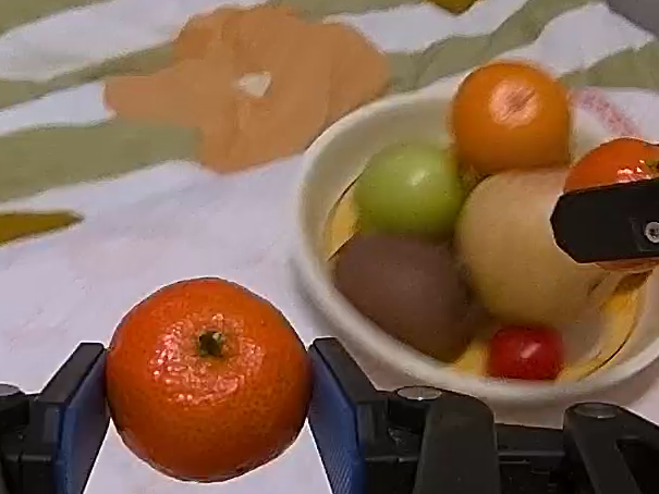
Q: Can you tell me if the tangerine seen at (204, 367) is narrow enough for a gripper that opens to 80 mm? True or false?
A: True
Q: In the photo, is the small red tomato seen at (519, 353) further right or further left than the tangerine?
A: right
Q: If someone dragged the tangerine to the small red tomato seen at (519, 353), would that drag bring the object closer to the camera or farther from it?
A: farther
